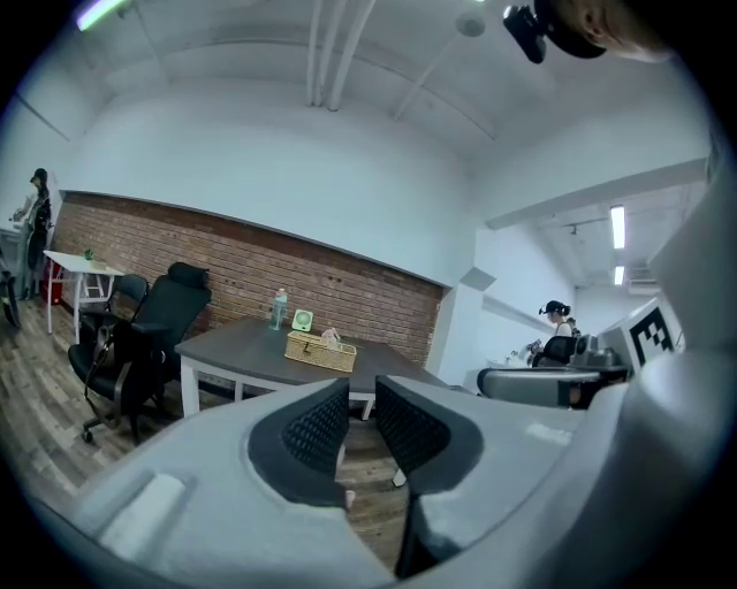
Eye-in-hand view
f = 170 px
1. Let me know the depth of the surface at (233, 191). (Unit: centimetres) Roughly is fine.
101 cm.
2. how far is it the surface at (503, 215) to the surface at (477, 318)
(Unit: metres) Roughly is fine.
1.11 m
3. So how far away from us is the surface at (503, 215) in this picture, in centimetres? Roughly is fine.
It's 139 cm away.
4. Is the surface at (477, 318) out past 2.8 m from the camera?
no
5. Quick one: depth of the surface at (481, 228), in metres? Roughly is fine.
It's 1.54 m away.
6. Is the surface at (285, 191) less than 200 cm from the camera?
yes
